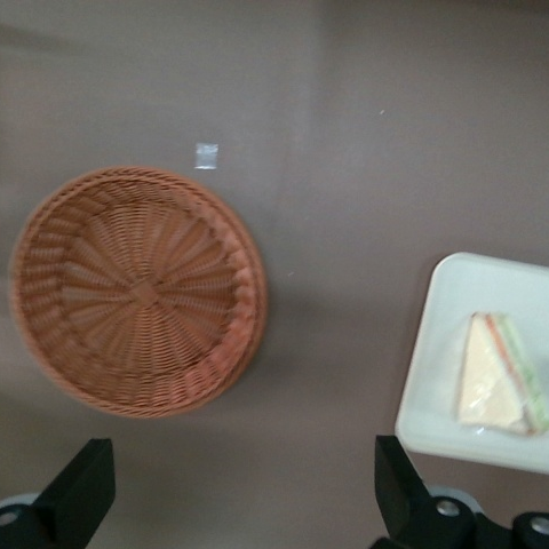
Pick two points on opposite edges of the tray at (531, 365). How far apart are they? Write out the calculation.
Actual span ≈ 27.2 cm
Edges: (514, 467), (548, 267)
Apparent span = √((548 - 514)² + (467 - 267)²) = 203 px
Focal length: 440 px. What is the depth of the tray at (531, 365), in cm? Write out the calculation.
Distance = focal length · actual span / apparent span = 440 · 27.2 / 203 = 59.0 cm
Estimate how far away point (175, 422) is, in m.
0.593
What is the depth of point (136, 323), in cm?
56.3
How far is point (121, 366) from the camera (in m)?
0.568
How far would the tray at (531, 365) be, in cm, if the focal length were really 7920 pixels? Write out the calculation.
Distance = focal length · actual span / apparent span = 7920 · 27.2 / 203 = 1061.2 cm
